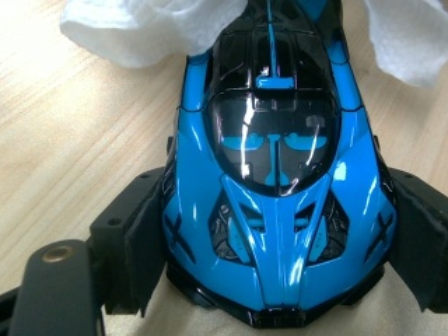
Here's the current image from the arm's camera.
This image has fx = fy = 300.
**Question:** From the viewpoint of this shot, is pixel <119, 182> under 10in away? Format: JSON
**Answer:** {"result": true}

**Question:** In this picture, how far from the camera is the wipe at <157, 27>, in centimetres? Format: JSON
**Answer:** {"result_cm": 10.7}

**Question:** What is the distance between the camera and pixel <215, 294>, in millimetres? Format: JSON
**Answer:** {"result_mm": 80}

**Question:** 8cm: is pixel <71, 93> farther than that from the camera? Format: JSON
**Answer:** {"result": true}

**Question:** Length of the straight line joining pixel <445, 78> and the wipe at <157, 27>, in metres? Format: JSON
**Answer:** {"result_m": 0.133}

